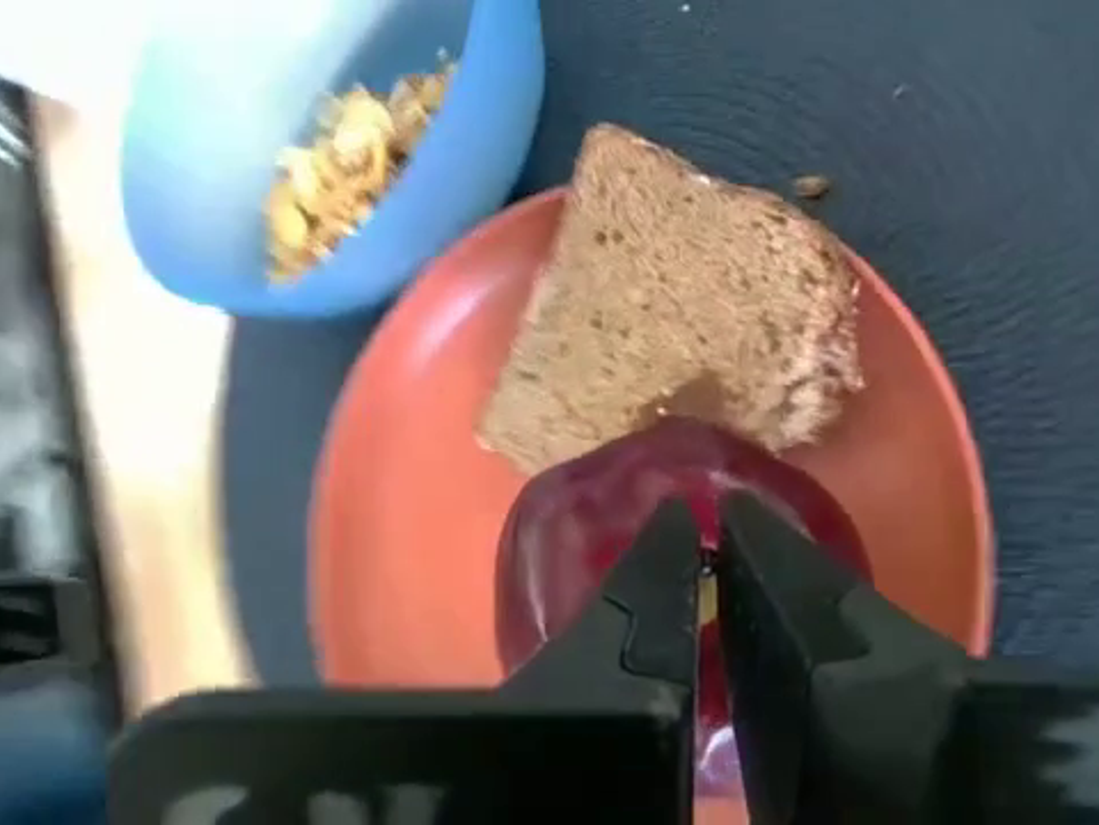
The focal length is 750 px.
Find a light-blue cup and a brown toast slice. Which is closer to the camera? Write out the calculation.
Light-blue cup: pixel (248, 60), depth: about 29.4 cm
Brown toast slice: pixel (692, 305), depth: about 18.8 cm
Compare the depths: 18.8 < 29.4
Closer: brown toast slice
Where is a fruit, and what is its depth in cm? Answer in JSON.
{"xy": [584, 505], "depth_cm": 12.6}
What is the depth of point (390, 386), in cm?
23.9
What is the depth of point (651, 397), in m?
0.20
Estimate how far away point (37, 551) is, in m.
0.35
